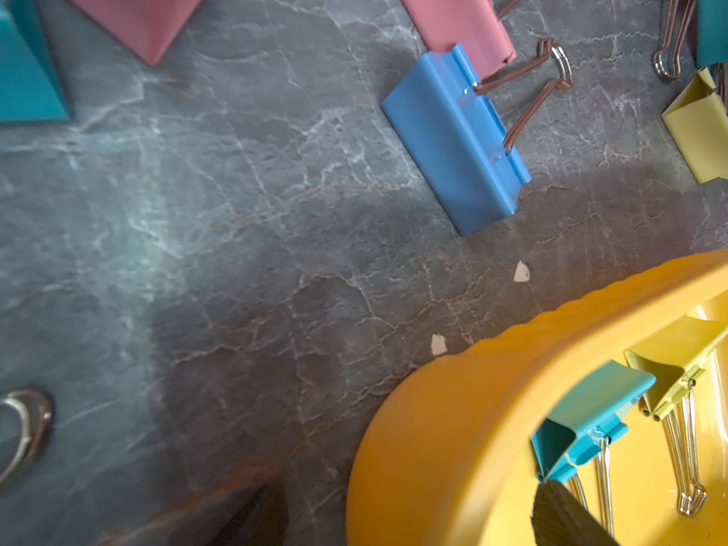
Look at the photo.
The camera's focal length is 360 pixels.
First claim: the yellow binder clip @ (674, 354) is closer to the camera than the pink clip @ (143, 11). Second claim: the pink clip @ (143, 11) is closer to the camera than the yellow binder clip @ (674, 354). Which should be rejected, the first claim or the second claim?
the first claim
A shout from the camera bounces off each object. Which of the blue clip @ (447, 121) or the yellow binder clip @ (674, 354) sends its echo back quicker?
the blue clip
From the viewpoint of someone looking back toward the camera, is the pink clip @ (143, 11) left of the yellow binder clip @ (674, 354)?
no
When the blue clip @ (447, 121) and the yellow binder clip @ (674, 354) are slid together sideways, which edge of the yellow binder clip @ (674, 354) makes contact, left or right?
left
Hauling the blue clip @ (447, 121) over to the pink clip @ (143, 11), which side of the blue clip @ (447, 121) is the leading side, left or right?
left
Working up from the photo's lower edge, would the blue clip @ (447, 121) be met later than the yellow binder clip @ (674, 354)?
yes
